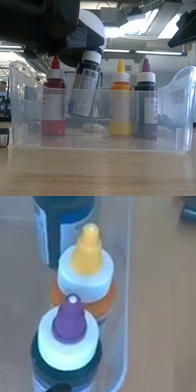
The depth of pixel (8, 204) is 0.36 metres.
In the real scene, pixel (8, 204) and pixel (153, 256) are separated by 0.13 metres, point to point.
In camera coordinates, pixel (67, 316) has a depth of 0.18 metres.
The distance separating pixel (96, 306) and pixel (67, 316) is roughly 0.04 metres.
